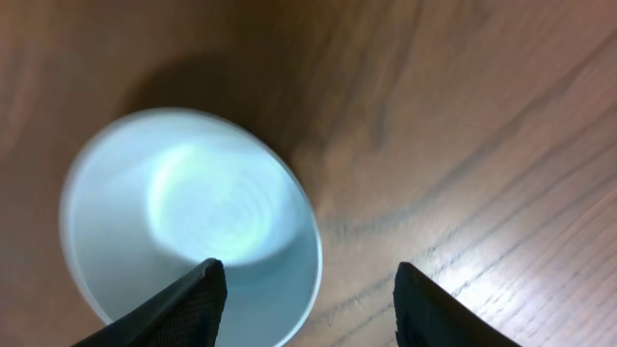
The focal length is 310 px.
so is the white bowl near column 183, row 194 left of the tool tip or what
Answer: yes
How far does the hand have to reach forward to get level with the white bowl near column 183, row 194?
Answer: 87 millimetres
